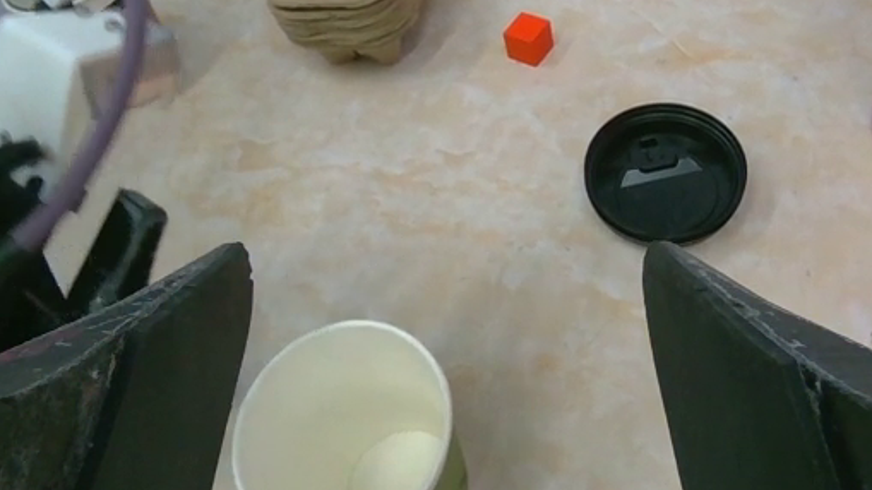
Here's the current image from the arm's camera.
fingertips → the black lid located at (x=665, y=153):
0.327 metres
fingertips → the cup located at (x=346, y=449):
0.267 metres
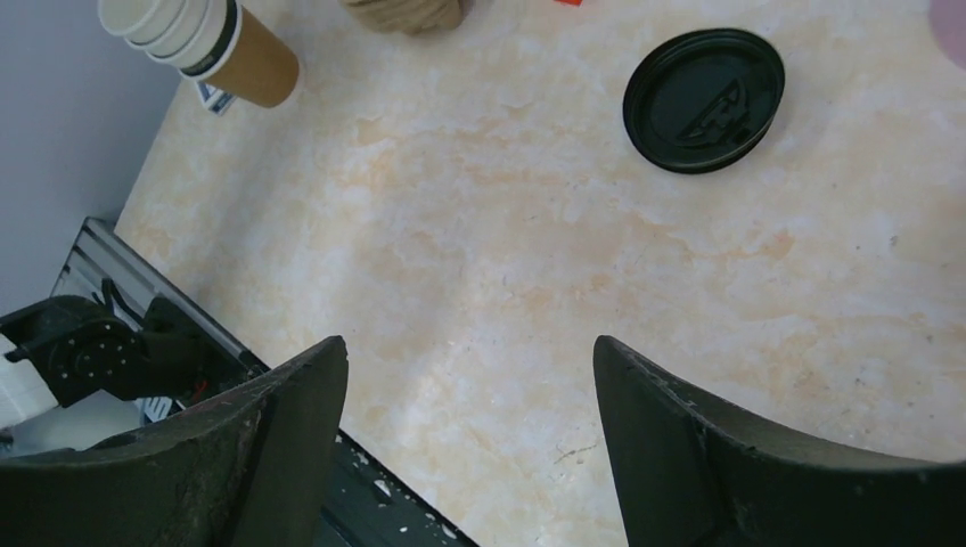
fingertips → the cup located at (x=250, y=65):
0.429 metres
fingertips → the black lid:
0.266 metres
